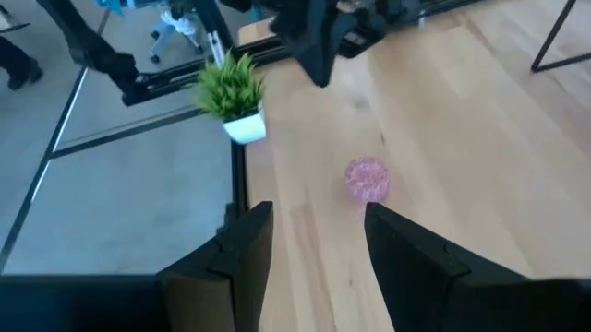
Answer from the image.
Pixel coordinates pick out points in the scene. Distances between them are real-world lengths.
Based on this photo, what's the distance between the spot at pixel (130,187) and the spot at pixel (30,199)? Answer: I get 28.6 in.
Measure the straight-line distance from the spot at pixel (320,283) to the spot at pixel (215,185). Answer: My estimate is 51.4 in.
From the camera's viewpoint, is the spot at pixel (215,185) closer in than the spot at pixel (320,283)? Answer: Nope
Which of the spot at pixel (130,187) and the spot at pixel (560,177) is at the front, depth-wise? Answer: The spot at pixel (560,177) is nearer.
